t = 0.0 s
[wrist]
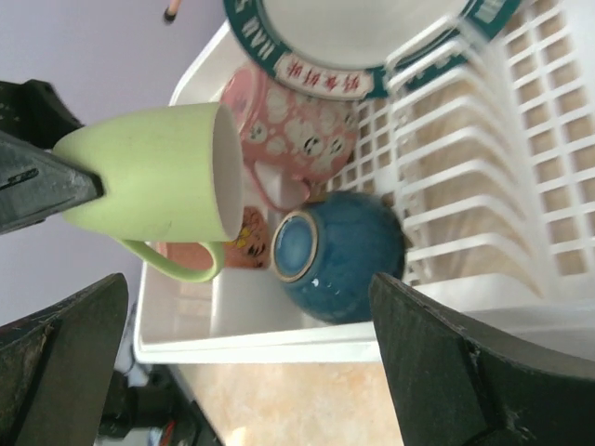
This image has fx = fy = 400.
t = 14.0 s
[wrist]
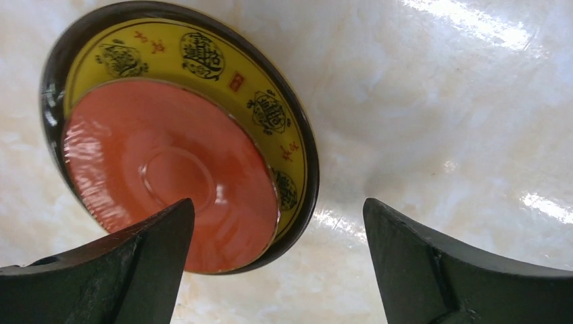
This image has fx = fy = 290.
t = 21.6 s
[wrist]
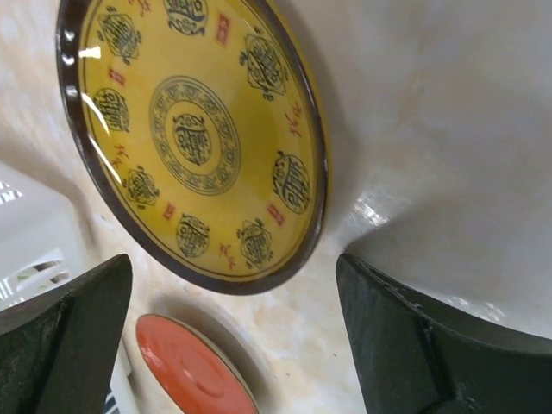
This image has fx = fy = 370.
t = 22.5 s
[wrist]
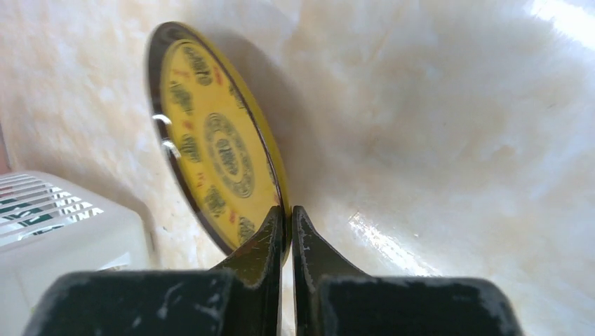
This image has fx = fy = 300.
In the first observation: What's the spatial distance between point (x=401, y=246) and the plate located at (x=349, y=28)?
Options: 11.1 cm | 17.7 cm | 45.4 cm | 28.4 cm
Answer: 17.7 cm
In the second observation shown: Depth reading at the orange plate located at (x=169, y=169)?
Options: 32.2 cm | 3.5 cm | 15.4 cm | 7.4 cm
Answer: 15.4 cm
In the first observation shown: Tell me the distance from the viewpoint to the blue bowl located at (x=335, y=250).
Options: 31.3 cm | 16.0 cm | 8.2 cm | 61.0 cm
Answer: 31.3 cm
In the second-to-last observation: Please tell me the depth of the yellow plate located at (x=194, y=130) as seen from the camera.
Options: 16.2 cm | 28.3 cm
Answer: 16.2 cm
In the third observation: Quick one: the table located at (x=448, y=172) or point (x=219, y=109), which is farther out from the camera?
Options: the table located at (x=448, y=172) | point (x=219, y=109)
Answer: point (x=219, y=109)
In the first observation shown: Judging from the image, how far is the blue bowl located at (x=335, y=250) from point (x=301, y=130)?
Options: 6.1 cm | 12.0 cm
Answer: 12.0 cm
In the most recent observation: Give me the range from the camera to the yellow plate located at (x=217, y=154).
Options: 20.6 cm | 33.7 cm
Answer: 20.6 cm
